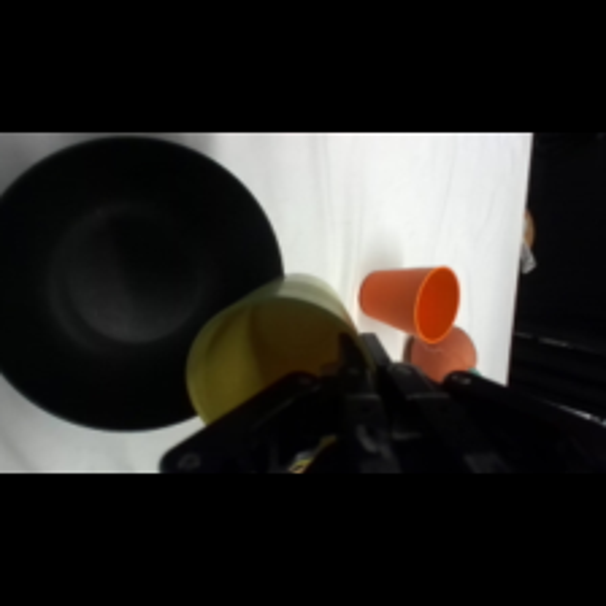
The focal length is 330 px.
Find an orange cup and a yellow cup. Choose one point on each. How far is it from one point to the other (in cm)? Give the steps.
Orange cup: at (407, 309), depth ≈ 34.0 cm
Yellow cup: at (290, 325), depth ≈ 20.5 cm
Offset across the image ≈ 11.5 cm
Depth offset = 34.0 - 20.5 = 13.5 cm
Straight-line distance = √(offset across the image² + depth offset²) = √(11.5² + 13.5²) = 17.7 cm
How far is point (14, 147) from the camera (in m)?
0.195
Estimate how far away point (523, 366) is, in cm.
123.7
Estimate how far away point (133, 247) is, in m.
0.238
